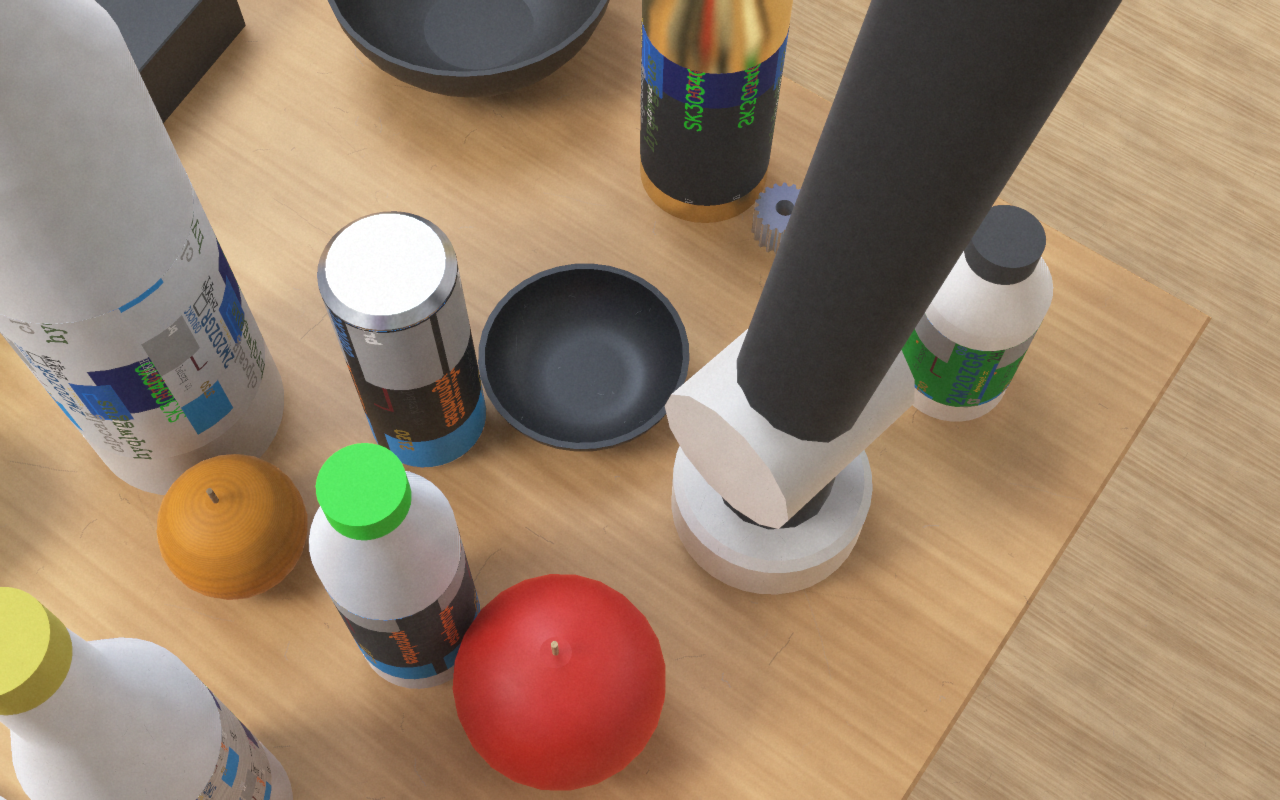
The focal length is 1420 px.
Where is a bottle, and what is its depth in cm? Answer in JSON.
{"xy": [393, 565], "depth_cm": 49.2}
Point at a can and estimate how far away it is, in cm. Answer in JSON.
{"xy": [405, 335], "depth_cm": 53.4}
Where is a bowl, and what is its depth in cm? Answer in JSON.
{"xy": [583, 356], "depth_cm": 66.7}
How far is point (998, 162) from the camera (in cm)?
34.0
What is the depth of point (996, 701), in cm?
137.4
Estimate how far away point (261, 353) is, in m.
0.618
